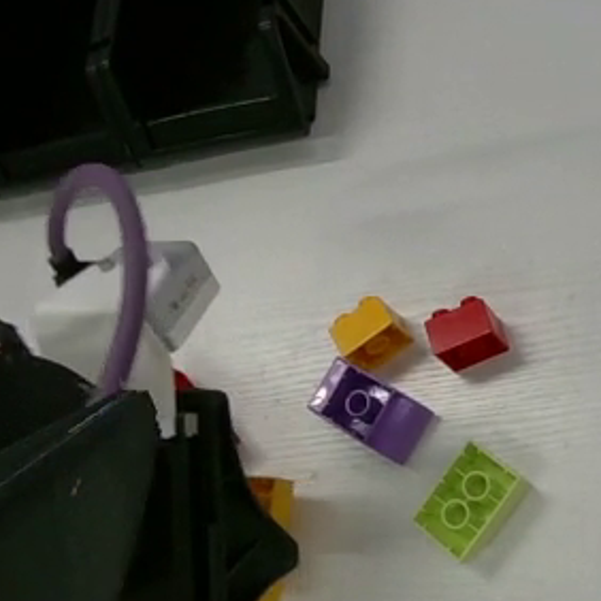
After a pan to centre the lime green brick located at column 478, row 493 that goes twice as far as needed, on which side of centre does the lime green brick located at column 478, row 493 end up, left or right?
Answer: Left
Is the lime green brick located at column 478, row 493's pixel column index in the image higher than the purple brick located at column 359, row 403's?
Answer: Yes
